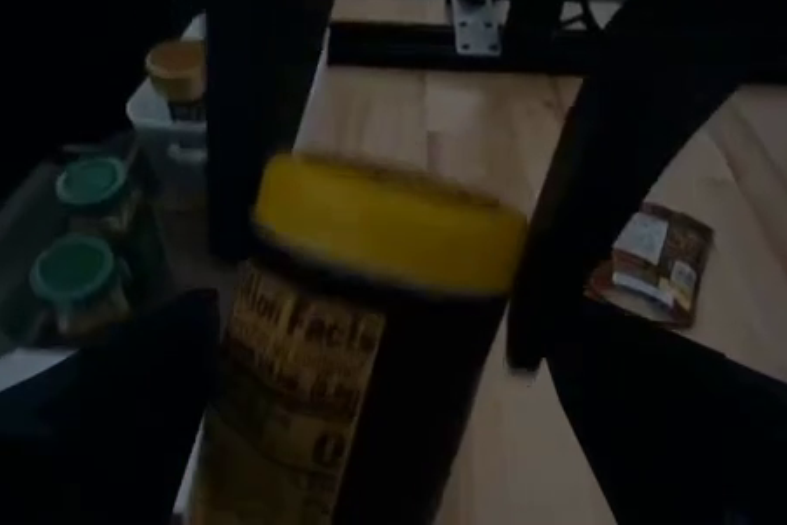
Query: Suppose the tan lid @ 175,61 doesn't move. Would the yellow lid @ 388,222 have to travel farther from the camera or closer to the camera to reach it?
Result: Farther.
Query: From the camera's view, does the gripper sit left or right of the tan lid @ 175,61?
Result: Right.
Query: To head to the tan lid @ 175,61, should the yellow lid @ 388,222 move down or up in the image?
Result: Up.
Query: From the camera's view, to reach the yellow lid @ 388,222, which way must the tan lid @ 175,61 travel horizontally?
Result: Right.
